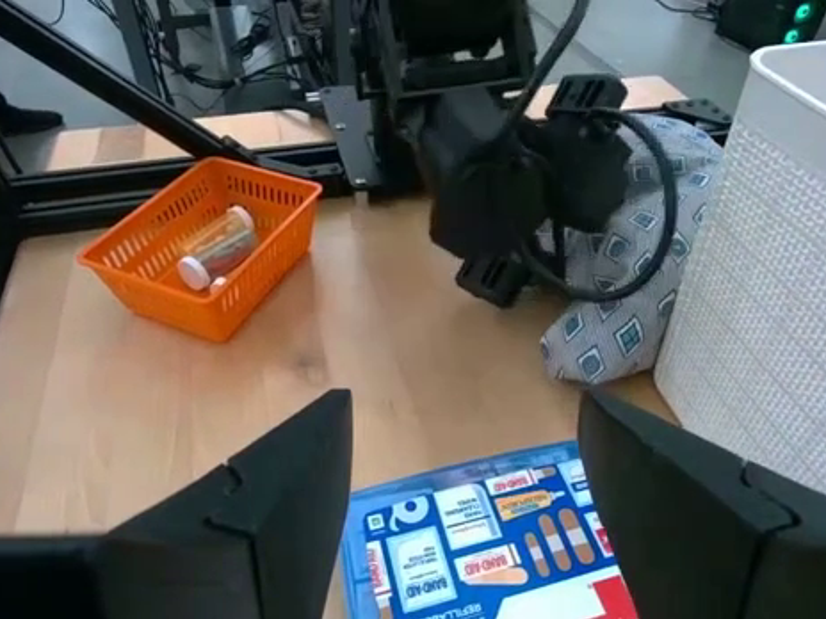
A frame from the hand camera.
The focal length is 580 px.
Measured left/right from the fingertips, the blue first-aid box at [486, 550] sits 22 mm to the right.
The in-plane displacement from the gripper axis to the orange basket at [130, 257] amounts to 226 mm to the left and 51 mm down.
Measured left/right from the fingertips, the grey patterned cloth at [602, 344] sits 103 mm to the right.
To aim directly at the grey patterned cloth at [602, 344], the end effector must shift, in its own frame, down.
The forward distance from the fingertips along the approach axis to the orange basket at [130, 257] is 321 mm.
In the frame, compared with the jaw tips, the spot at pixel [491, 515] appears lower.
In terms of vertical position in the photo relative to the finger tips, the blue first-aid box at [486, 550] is further down.
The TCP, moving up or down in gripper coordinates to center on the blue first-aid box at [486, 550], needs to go 145 mm down.
